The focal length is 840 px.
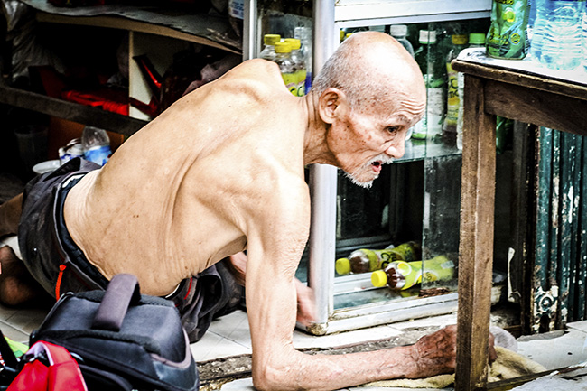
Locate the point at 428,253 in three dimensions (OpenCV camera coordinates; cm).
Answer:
(55, 24, 344)

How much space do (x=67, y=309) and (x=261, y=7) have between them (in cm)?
178

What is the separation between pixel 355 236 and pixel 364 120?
1.22 metres

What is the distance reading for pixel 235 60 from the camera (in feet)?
11.3

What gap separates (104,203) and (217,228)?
39cm

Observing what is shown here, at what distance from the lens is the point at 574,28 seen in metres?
2.17

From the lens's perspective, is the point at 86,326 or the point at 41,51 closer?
the point at 86,326

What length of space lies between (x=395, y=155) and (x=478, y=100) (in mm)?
312

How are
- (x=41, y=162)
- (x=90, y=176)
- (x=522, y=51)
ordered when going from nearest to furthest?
(x=522, y=51) → (x=90, y=176) → (x=41, y=162)

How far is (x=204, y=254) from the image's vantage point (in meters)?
2.50

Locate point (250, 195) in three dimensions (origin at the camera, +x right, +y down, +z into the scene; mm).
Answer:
(-115, 0, 2254)

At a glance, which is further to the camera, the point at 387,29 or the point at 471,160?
the point at 387,29

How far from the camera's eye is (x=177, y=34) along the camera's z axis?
358 centimetres

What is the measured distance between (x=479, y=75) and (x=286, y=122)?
555 mm

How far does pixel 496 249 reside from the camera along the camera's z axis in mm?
3773

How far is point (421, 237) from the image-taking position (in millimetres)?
3674

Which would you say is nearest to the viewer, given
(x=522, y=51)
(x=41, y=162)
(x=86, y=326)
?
(x=86, y=326)

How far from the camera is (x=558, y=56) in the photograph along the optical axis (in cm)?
219

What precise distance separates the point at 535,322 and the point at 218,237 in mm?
1494

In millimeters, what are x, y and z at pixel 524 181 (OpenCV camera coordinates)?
(885, -55, 3221)

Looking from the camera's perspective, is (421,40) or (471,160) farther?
(421,40)

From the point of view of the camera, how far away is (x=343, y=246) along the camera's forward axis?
11.5ft

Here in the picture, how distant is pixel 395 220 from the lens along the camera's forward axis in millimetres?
3684
